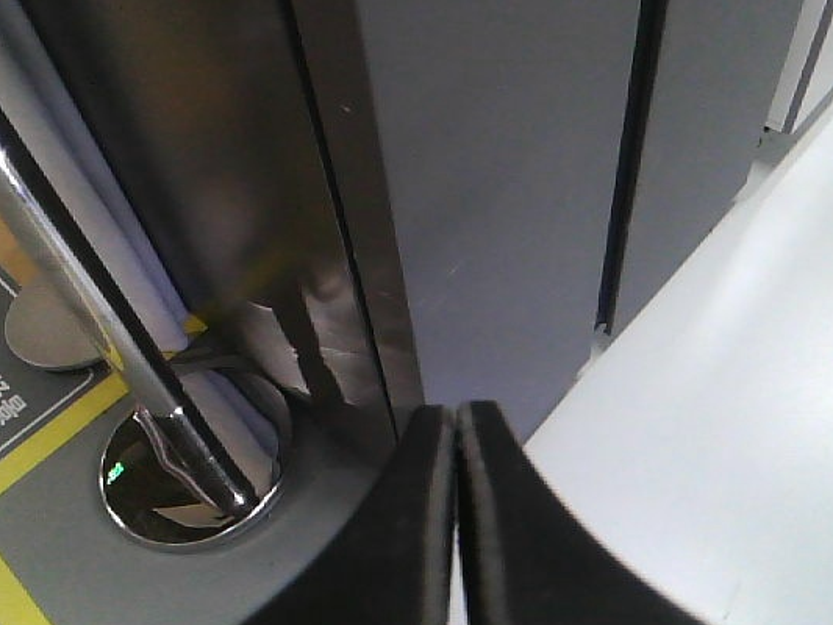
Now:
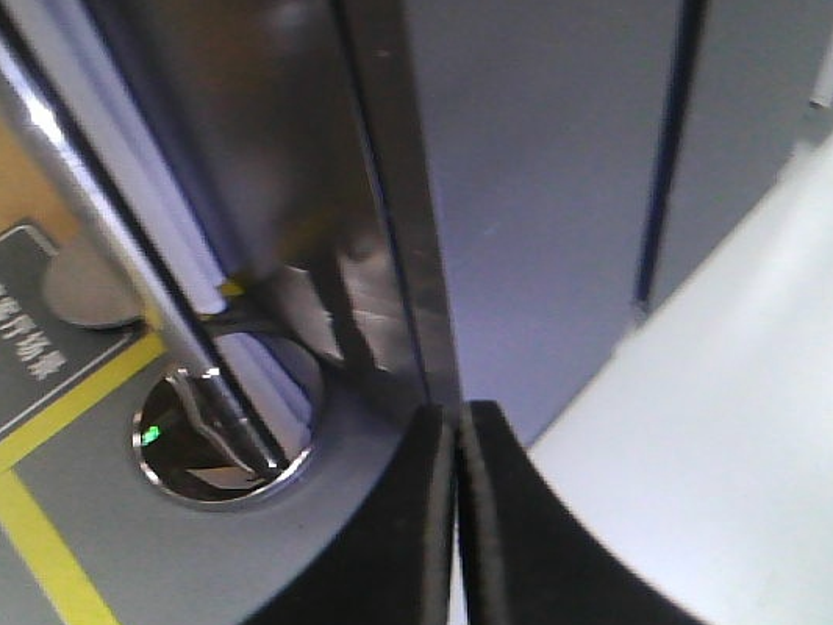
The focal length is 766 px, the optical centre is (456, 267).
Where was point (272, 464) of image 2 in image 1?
[241, 501]
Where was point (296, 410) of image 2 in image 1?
[264, 445]
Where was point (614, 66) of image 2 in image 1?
[570, 106]
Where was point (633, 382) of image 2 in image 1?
[600, 406]
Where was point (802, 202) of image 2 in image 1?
[757, 224]
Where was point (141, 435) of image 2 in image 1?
[105, 475]
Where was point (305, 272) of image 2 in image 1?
[270, 310]
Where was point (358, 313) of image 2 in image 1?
[325, 350]
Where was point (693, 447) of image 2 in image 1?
[659, 470]
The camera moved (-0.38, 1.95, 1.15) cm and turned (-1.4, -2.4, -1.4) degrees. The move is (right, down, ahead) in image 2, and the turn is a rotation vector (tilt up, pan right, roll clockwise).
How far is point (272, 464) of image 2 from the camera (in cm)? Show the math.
Match in image 1: (241, 501)
Lens distortion: small
Corrected for the turn = (241, 501) rotated by (1.4, 2.4, 1.4) degrees = (271, 473)
Shift in y = 473 - 464 = 9 px, too small to triangulate
Estimated depth ≈ 119.8 cm
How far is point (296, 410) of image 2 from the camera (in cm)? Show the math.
Match in image 1: (264, 445)
Lens distortion: small
Corrected for the turn = (264, 445) rotated by (1.4, 2.4, 1.4) degrees = (295, 419)
Shift in y = 419 - 410 = 9 px, too small to triangulate
Estimated depth ≈ 123.5 cm
